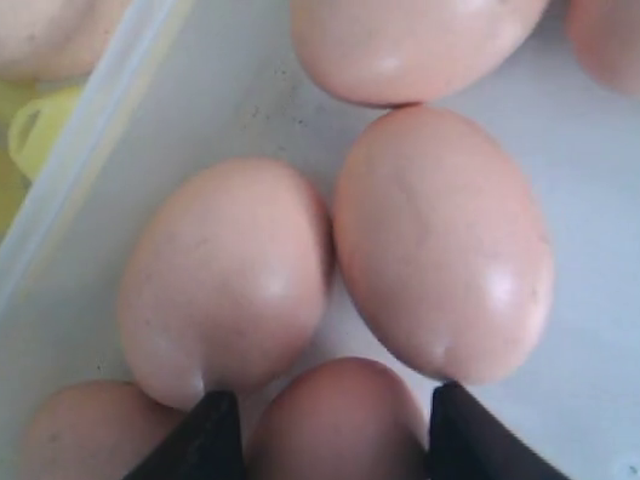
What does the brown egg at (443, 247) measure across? Approx. 0.038 m
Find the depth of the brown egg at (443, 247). Approx. 0.104 m
